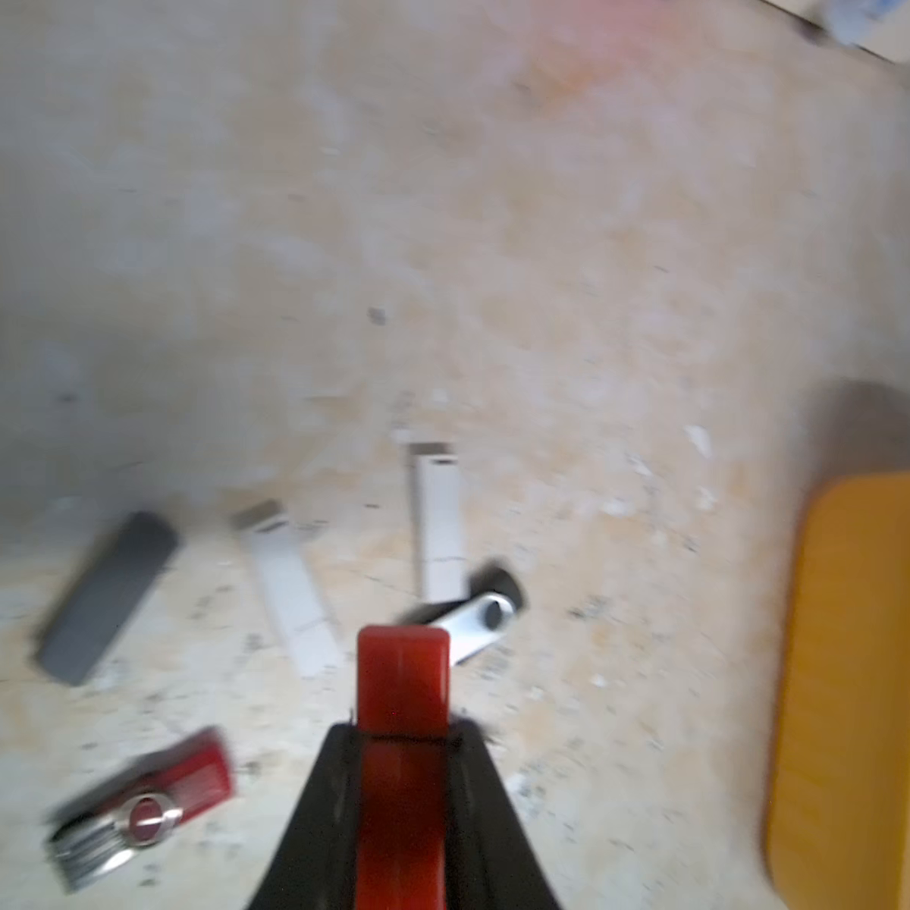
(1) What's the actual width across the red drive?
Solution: 2.0 cm
